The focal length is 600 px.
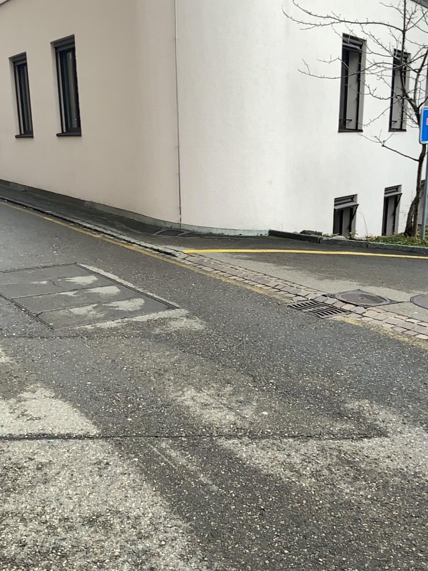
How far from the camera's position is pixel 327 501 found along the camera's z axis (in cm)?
260

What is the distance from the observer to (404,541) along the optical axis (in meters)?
2.35

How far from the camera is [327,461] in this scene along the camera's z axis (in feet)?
9.59

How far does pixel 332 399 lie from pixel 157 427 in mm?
1114

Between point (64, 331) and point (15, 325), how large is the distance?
0.42m

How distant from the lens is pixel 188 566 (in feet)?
7.13

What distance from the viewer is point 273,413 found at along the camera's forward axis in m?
3.43

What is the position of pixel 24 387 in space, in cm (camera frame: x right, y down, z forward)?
(-115, 62, 365)

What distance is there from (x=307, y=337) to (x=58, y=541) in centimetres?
293

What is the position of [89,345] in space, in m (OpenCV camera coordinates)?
(-0.91, 0.44, 4.41)

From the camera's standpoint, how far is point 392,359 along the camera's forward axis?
14.3ft

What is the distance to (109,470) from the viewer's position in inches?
110

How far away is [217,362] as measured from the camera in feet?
13.7

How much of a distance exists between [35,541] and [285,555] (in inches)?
37.4

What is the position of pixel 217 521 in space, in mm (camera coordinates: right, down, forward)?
(12, 967, 2443)

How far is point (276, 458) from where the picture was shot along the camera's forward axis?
2941 mm
